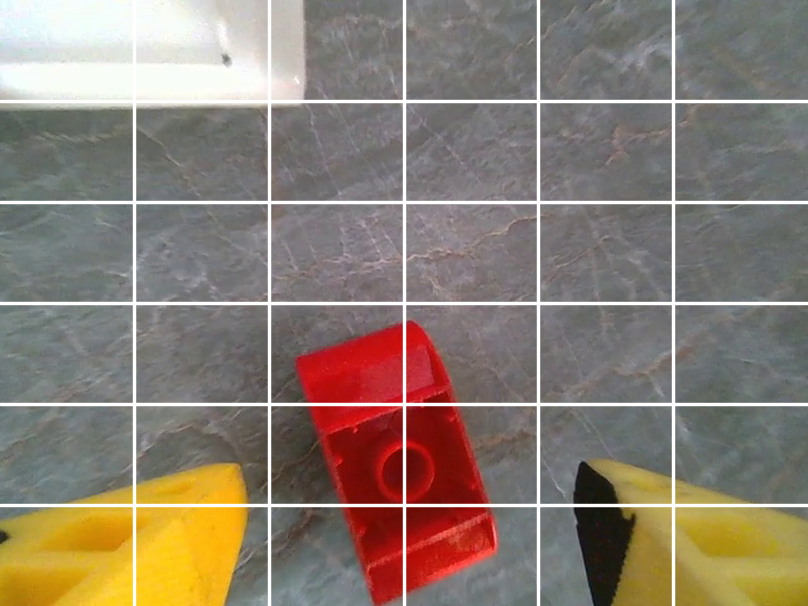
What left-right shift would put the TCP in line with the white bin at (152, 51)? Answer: 49 mm left
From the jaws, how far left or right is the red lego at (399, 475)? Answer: 1 mm left
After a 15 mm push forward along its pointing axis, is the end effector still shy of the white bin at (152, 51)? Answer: yes
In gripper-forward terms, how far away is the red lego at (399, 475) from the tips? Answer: 16 mm
